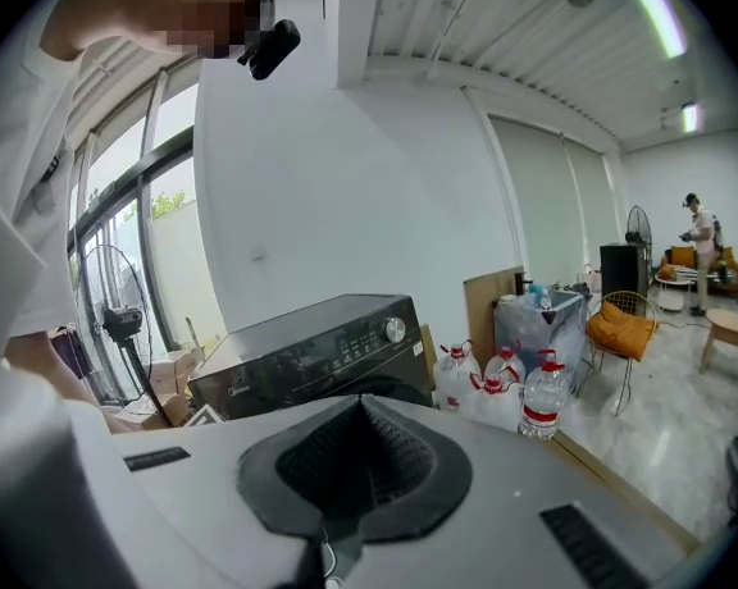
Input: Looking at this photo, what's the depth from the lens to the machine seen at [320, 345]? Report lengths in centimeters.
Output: The machine seen at [320, 345] sits about 40.2cm away.
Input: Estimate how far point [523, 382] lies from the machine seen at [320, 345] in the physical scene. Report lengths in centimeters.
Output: About 124.2cm apart.
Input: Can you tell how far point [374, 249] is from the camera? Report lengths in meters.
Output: Looks like 1.242m.
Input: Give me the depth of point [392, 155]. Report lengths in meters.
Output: It's roughly 1.179m from the lens.
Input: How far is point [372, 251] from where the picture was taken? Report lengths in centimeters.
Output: 124.2cm.
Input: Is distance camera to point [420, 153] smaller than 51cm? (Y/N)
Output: N
